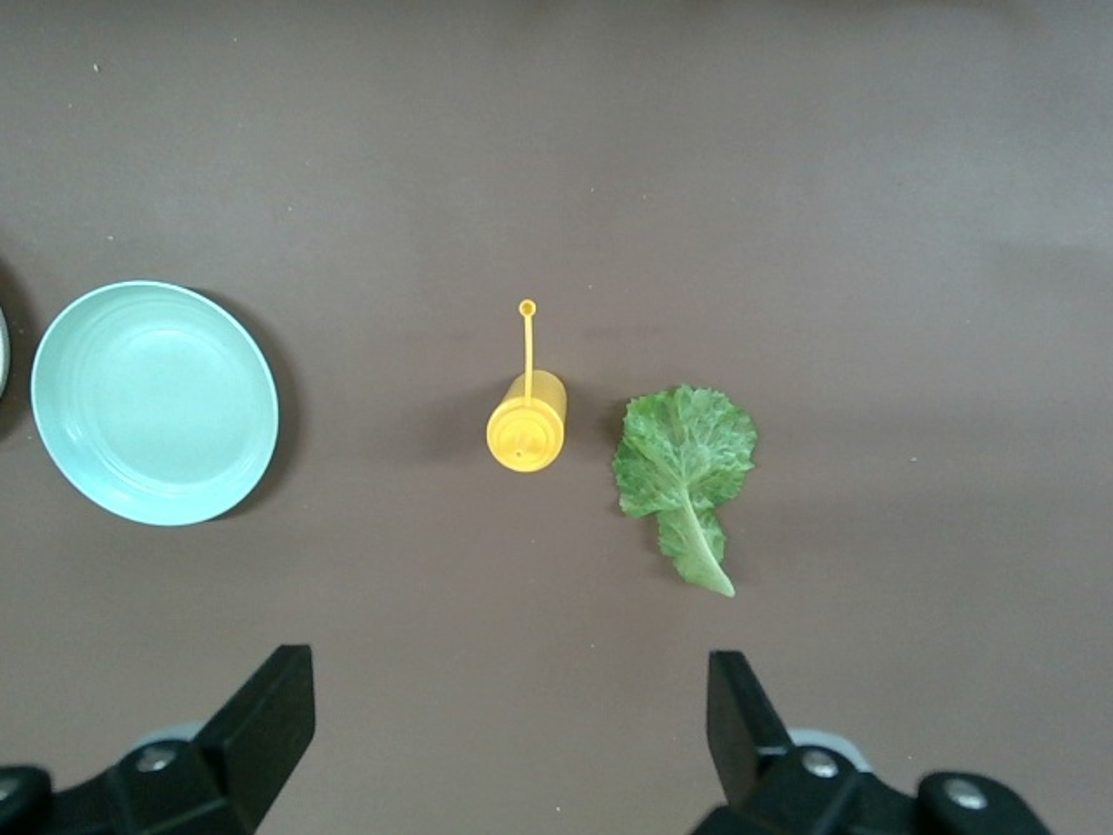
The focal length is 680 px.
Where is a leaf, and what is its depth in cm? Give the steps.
Pixel: (686, 447)
Opposite edges: (669, 555), (694, 388)
Size in the image = sqrt((694 - 669)^2 + (555 - 388)^2) = 169 px
Physical size ≈ 13.8 cm
Distance = focal length * physical size / size in the image = 680 * 13.8 / 169 = 55.5 cm
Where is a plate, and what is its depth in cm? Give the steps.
Pixel: (152, 387)
Opposite edges: (63, 311), (245, 493)
Size in the image = sqrt((245 - 63)^2 + (493 - 311)^2) = 257 px
Physical size ≈ 19.9 cm
Distance = focal length * physical size / size in the image = 680 * 19.9 / 257 = 52.7 cm
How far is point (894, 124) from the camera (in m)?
0.51
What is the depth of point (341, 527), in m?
0.58
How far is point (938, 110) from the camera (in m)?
0.50
